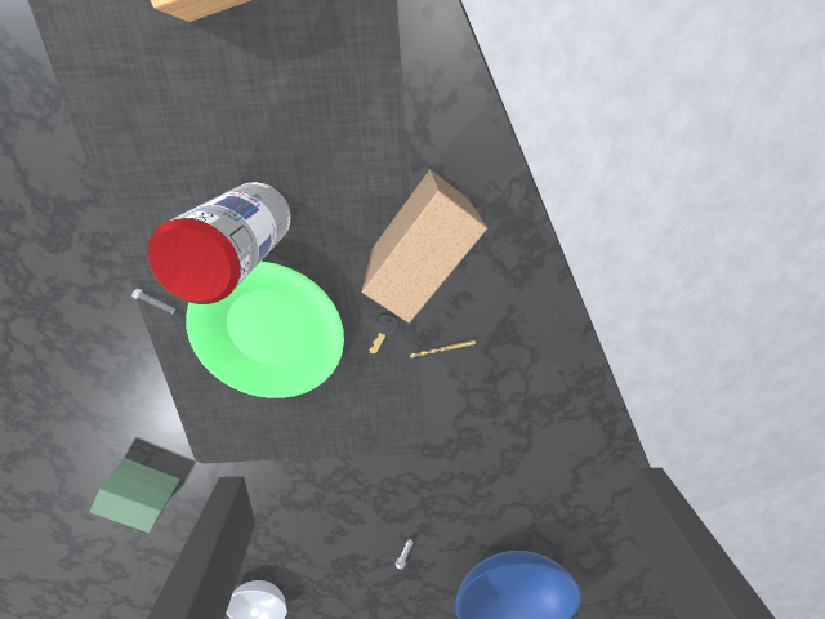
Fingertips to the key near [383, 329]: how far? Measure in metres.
0.312 metres

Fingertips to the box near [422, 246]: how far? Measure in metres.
0.196 metres

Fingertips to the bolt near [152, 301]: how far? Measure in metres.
0.384 metres

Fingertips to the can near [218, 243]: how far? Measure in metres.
0.198 metres

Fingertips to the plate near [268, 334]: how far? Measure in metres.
0.342 metres

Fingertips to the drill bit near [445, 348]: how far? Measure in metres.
0.321 metres

